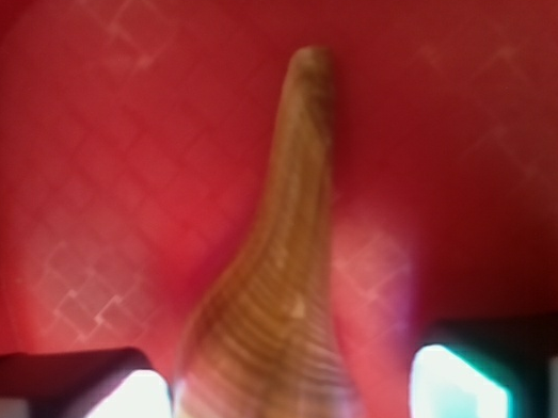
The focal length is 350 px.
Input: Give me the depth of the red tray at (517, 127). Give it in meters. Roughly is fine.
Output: around 0.05 meters
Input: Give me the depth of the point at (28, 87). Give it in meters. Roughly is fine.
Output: around 0.07 meters
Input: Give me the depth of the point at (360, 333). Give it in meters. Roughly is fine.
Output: around 0.07 meters
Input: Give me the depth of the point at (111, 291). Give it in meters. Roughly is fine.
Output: around 0.07 meters
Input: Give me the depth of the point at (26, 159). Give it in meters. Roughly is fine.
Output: around 0.07 meters
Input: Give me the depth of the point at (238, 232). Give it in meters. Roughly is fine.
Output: around 0.07 meters
